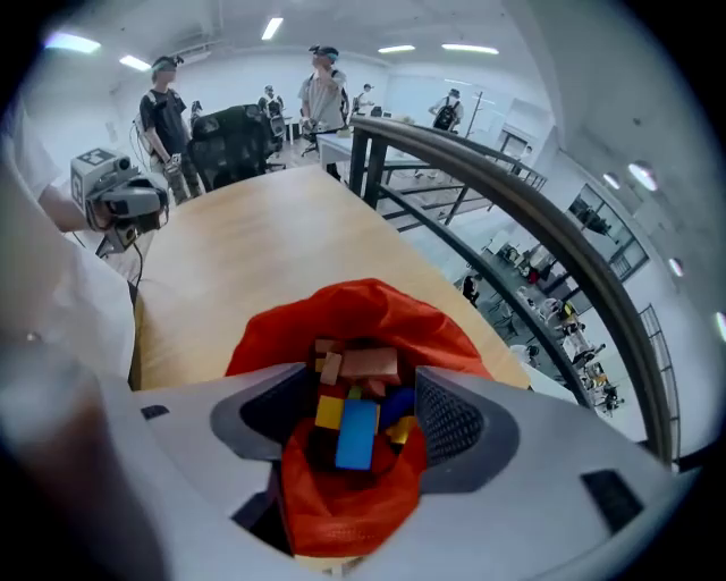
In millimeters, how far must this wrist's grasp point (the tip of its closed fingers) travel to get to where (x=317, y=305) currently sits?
46

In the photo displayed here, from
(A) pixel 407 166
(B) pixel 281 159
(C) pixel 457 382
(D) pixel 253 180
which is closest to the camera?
(C) pixel 457 382

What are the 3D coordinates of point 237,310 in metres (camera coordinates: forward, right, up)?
(0.312, -0.250, -0.050)

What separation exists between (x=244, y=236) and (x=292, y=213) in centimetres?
16.6

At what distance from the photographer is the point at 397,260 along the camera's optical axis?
1.436ft

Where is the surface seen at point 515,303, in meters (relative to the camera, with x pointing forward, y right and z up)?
(0.366, 0.422, -0.047)

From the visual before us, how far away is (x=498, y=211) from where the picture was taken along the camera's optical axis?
2301 millimetres

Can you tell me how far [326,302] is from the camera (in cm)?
11.9

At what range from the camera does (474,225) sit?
6.340ft

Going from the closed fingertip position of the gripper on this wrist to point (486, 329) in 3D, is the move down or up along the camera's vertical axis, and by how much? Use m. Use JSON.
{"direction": "down", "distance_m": 0.050}

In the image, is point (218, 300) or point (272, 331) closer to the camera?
point (272, 331)

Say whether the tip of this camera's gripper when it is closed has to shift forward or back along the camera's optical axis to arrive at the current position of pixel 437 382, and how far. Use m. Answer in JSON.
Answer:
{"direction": "back", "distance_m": 0.038}

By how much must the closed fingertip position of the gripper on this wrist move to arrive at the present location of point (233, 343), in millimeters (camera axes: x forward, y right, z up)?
(168, -229, -55)

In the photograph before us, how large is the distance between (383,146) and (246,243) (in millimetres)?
592

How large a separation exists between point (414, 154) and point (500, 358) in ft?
1.97

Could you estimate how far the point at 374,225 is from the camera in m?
0.52

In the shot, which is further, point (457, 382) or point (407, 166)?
point (407, 166)

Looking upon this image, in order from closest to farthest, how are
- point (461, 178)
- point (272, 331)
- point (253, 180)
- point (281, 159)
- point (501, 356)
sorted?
1. point (272, 331)
2. point (501, 356)
3. point (461, 178)
4. point (253, 180)
5. point (281, 159)

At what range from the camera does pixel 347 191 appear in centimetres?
63.4

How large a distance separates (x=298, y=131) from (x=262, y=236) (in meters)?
5.34

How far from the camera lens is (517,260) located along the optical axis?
487.9 centimetres

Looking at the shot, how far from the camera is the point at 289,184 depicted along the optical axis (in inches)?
25.09

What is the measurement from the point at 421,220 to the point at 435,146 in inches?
9.33

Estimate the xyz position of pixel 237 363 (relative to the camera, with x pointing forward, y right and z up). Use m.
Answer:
(0.082, -0.070, -0.045)

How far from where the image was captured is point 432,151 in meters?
0.38

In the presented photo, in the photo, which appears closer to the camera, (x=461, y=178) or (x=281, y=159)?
(x=461, y=178)

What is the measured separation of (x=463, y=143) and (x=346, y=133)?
3.505 ft
